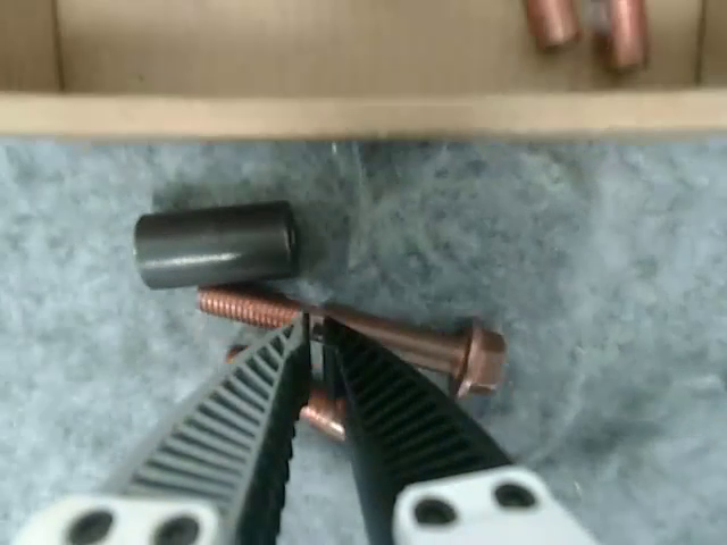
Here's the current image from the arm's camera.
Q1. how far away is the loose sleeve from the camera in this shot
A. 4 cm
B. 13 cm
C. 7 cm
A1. B. 13 cm

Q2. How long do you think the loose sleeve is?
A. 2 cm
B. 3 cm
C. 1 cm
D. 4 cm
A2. D. 4 cm

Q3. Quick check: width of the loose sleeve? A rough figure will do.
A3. 2 cm

